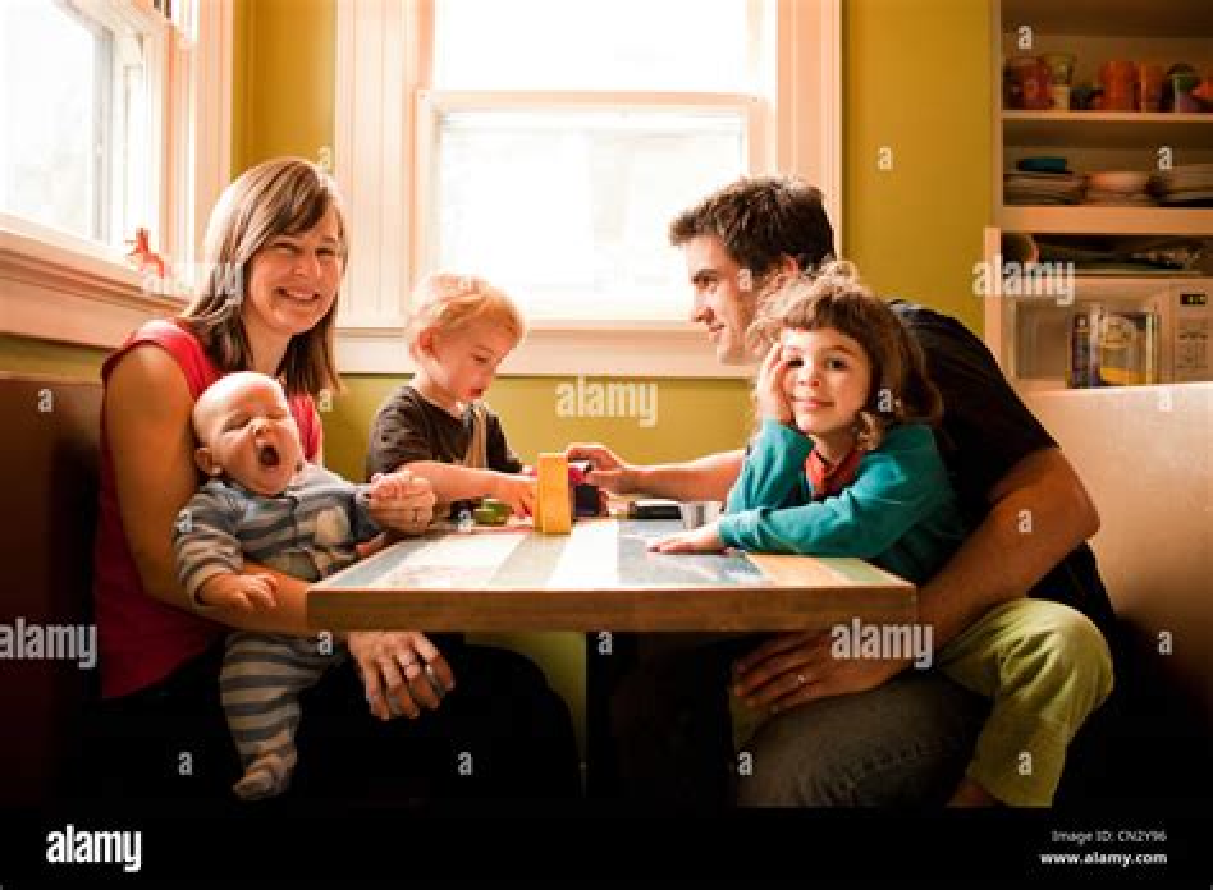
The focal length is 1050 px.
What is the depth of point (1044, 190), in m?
3.051
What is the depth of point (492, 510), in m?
1.816
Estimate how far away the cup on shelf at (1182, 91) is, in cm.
312.1
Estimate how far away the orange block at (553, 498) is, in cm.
167.5
